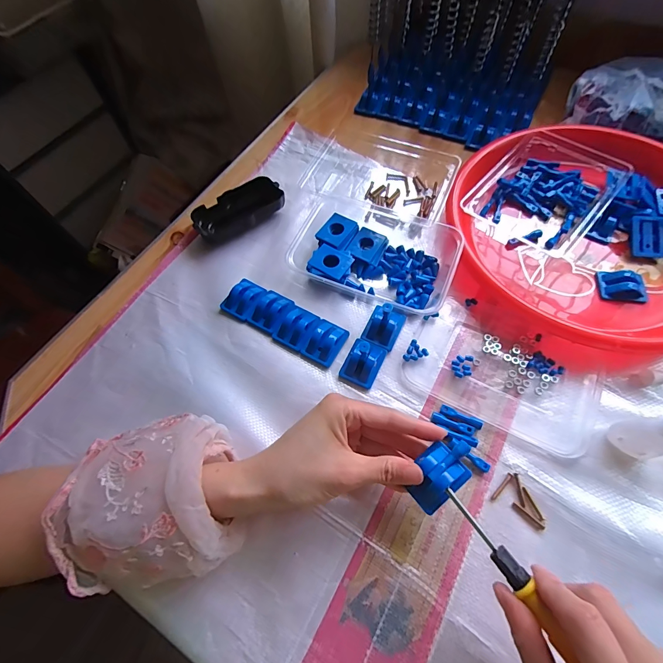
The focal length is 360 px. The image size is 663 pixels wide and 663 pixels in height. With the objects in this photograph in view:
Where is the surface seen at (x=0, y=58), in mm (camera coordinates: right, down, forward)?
(-672, -553, 724)

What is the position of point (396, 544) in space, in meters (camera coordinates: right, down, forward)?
(0.051, 0.168, 0.280)

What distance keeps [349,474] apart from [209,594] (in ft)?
0.48

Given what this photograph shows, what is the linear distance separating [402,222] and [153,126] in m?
1.01

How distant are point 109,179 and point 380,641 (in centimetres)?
122.6

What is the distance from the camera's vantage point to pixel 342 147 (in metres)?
0.49

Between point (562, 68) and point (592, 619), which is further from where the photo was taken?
point (562, 68)

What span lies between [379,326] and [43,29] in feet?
3.36

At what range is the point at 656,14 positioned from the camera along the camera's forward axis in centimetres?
48.9

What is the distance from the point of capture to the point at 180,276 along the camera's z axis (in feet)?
1.35

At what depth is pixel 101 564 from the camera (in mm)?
232

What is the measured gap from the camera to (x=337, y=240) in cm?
40.0

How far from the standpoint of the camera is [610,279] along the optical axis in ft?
1.21

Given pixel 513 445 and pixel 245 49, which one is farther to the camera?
pixel 245 49

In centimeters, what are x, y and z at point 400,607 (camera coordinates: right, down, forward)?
(5.1, 20.2, 26.1)

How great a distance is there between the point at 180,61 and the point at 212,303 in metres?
1.02

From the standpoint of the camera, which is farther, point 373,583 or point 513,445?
point 513,445

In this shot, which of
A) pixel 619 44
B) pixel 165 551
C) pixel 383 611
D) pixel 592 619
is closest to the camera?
pixel 592 619

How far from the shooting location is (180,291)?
0.40m

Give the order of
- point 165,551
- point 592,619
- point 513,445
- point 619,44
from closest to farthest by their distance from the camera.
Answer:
point 592,619 → point 165,551 → point 513,445 → point 619,44

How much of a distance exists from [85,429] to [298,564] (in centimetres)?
23.4

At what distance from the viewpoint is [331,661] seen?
25.0cm

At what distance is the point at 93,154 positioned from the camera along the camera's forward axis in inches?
38.30
